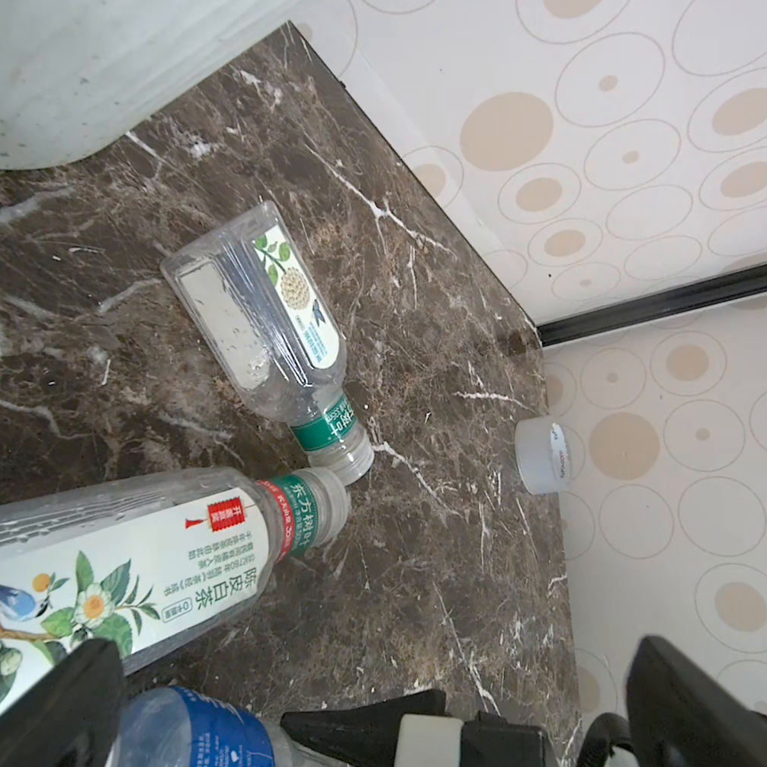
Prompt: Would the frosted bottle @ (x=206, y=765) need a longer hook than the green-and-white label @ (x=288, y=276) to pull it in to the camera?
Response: No.

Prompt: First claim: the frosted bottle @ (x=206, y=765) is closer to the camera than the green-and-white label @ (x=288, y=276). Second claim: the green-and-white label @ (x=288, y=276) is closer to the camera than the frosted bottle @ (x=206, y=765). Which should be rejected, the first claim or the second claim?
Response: The second claim.

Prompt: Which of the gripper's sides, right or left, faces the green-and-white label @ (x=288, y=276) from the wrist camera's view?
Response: Left.

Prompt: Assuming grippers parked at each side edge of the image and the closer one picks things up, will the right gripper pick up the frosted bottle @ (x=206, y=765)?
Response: No.

